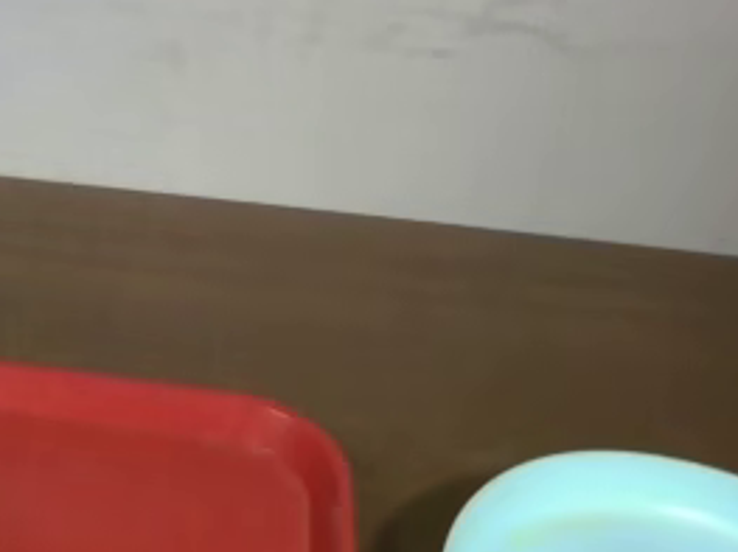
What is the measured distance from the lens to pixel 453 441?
0.42 m

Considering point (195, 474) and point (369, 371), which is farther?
point (369, 371)

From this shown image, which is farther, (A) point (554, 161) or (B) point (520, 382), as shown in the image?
(A) point (554, 161)

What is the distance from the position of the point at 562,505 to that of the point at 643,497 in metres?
0.03

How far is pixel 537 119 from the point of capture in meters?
0.62

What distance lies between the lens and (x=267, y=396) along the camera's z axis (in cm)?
42.7

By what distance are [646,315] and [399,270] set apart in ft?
0.46

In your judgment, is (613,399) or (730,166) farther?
(730,166)

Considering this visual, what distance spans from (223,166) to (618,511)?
35.7 cm

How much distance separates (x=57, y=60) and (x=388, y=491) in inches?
14.49

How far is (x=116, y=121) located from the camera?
1.965ft

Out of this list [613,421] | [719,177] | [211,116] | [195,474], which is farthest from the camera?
[719,177]

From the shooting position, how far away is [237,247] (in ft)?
1.85

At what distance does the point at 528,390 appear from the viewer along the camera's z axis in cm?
47.6

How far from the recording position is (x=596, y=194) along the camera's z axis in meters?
0.65

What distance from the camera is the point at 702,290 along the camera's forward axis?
62.0cm

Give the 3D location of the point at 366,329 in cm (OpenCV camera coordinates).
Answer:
(-0.3, 2.9, 50.2)

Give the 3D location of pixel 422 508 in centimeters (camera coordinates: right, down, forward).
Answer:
(2.0, 9.4, 37.8)

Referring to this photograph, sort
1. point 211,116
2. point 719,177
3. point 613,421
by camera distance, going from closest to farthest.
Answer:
point 613,421
point 211,116
point 719,177

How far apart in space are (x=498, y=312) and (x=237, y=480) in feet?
0.74

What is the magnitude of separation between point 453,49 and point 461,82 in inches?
0.89

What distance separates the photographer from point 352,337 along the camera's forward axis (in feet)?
1.61

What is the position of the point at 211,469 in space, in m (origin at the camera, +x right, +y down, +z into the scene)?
(-0.065, 0.080, 0.371)
